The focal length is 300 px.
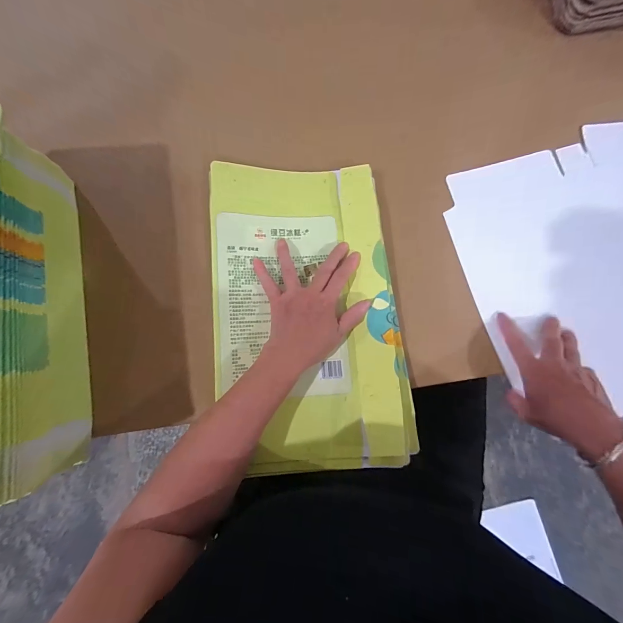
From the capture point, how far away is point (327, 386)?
38.5 centimetres

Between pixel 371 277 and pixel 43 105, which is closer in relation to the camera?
pixel 371 277

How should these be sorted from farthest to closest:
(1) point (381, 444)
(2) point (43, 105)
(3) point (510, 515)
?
(3) point (510, 515) > (2) point (43, 105) > (1) point (381, 444)

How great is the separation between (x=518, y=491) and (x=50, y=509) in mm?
1584

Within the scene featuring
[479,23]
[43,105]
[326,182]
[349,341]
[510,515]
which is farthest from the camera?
[510,515]

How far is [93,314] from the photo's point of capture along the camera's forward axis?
394 millimetres

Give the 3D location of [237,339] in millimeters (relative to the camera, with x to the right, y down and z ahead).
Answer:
(-94, 34, 380)

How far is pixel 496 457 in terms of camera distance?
103.6 cm

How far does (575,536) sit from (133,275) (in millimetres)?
1434

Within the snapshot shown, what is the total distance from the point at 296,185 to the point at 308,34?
0.862 ft

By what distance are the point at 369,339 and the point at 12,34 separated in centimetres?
86.1

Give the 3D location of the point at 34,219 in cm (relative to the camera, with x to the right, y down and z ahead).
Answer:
(-31.4, -10.4, 33.5)

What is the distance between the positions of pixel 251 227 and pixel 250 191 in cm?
4.9

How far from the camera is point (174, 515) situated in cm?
26.2

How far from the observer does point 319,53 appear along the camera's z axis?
46.6cm

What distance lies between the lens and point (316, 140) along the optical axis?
0.49 metres

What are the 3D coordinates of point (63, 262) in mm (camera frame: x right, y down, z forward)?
(-299, -60, 359)

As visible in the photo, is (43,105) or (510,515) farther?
(510,515)

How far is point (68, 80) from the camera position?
2.093 ft

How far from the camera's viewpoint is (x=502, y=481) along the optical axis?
1.03 metres

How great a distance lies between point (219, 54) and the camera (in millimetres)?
421

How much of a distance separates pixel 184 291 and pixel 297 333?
174 millimetres
